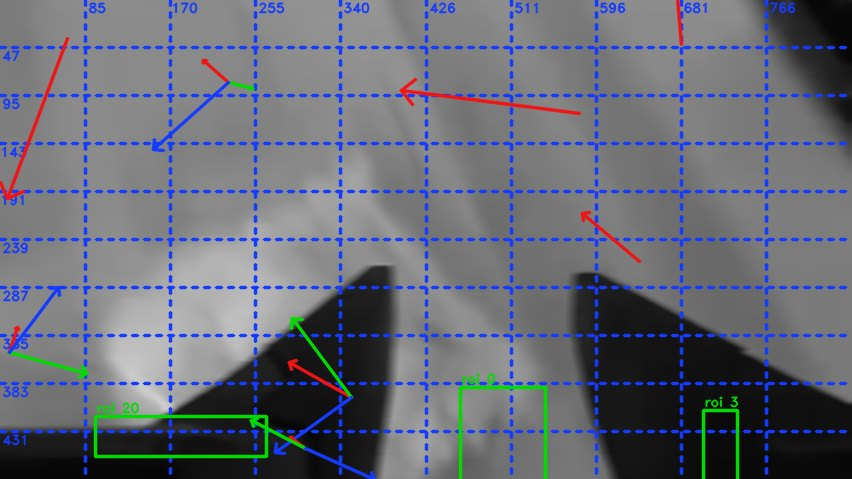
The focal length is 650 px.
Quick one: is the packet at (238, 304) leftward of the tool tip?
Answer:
yes
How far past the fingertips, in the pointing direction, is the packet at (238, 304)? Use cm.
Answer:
4.3 cm
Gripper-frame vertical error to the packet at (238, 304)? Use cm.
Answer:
down by 2.7 cm
